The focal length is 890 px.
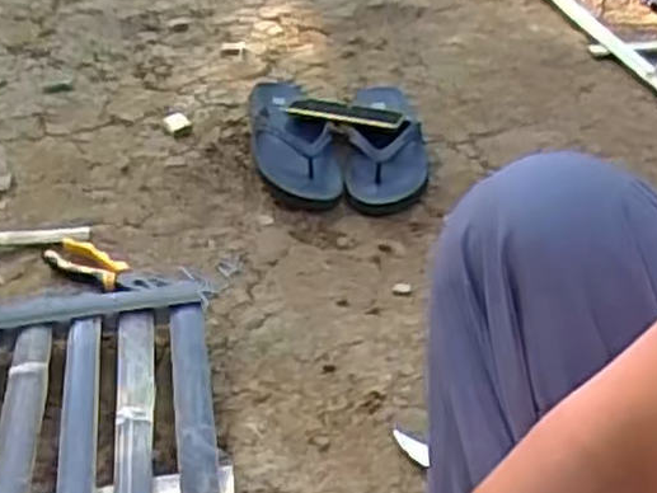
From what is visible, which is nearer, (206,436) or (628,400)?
(628,400)

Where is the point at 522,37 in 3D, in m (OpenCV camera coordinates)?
(0.339, -0.368, 1.546)

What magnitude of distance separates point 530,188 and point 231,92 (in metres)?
0.967

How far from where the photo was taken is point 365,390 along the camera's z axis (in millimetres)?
874

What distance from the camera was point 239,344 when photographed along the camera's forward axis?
0.943 m

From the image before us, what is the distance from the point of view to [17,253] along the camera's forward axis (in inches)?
41.92

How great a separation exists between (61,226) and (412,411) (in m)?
0.507

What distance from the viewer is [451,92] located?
4.459 ft

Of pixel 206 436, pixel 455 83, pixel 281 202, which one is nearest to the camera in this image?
pixel 206 436

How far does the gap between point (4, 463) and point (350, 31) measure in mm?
1025

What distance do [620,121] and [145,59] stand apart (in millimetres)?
770

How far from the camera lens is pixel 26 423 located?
791 mm

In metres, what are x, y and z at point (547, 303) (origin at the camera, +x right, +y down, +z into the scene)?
(0.102, 0.026, 0.423)

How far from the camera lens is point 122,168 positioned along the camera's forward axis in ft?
3.963

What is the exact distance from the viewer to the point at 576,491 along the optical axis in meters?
0.350

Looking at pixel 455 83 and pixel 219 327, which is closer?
pixel 219 327

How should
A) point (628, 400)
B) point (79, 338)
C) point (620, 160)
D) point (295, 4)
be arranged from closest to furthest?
point (628, 400) → point (79, 338) → point (620, 160) → point (295, 4)

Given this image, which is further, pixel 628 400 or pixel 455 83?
pixel 455 83

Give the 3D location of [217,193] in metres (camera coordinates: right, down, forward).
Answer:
(-0.147, -0.071, 1.164)

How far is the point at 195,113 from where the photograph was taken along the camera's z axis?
1.298 m

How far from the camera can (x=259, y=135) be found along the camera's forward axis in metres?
1.154

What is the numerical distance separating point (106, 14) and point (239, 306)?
0.861 meters

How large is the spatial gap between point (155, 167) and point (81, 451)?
511 millimetres
